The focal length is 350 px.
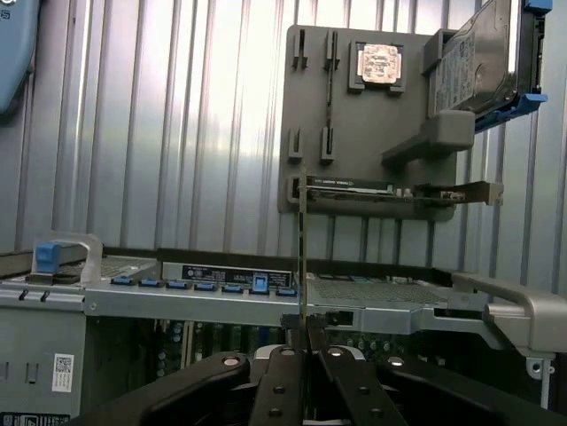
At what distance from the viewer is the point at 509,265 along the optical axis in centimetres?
41.6

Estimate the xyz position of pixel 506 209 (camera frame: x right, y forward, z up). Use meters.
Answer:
(0.270, 0.417, 0.009)

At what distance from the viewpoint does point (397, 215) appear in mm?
408

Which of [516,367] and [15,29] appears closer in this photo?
[516,367]

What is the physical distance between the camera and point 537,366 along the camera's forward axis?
248mm

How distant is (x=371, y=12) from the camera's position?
0.412 meters

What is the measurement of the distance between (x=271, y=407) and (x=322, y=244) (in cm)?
33.3

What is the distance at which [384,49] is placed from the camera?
39.1 cm

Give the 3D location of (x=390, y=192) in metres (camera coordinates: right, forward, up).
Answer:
(0.102, 0.329, 0.024)

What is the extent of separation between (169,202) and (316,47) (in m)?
0.247

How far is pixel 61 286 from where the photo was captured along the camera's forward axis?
238mm

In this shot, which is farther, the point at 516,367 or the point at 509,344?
the point at 516,367

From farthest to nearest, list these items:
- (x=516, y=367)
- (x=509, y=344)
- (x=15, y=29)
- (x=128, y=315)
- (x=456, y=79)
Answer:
(x=15, y=29)
(x=456, y=79)
(x=516, y=367)
(x=509, y=344)
(x=128, y=315)

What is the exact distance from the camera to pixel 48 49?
0.399 m

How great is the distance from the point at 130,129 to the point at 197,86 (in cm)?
9.1

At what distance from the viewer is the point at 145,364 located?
0.364 metres

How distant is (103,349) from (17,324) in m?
0.060

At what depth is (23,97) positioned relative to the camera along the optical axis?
0.394 m

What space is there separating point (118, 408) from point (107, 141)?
0.387 metres

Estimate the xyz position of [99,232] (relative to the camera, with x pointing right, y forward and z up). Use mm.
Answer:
(-210, 399, -18)

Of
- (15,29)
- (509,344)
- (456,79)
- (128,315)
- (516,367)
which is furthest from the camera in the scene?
(15,29)

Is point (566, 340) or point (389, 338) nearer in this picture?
point (566, 340)

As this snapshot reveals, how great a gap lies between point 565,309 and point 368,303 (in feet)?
0.465
